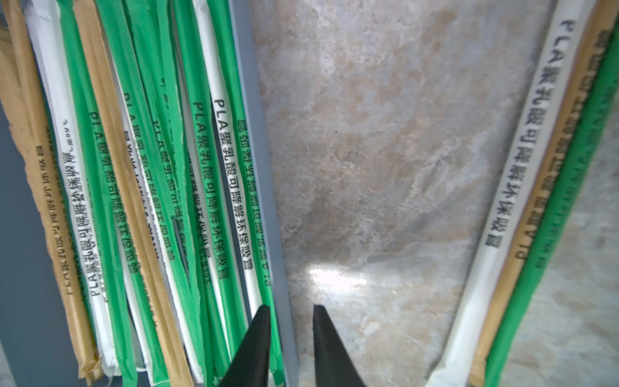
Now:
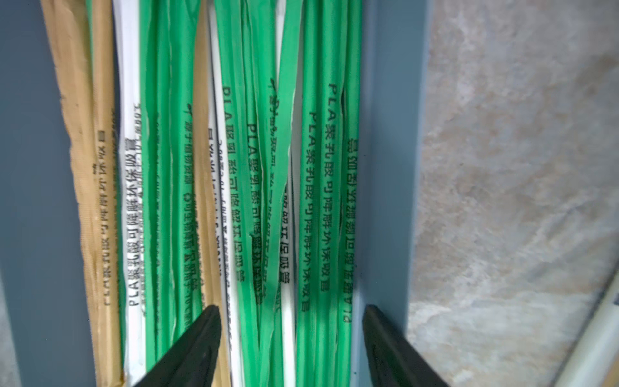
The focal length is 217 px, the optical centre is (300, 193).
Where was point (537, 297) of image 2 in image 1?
[423, 247]
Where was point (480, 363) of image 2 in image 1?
[384, 314]
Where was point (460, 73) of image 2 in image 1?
[321, 49]
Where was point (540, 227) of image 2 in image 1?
[414, 180]
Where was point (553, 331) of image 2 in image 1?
[442, 277]
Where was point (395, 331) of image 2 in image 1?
on the gripper
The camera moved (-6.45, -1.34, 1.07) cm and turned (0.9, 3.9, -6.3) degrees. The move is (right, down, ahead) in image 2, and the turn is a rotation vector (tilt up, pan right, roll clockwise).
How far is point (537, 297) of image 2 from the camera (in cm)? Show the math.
Match in image 1: (423, 247)
Lens distortion: small, but non-square pixels can throw off triangulation
Depth by eye ~ 10.8 cm
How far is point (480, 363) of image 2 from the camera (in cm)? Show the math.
Match in image 1: (384, 314)
Lens distortion: small, but non-square pixels can throw off triangulation
Depth by eye ~ 11.6 cm
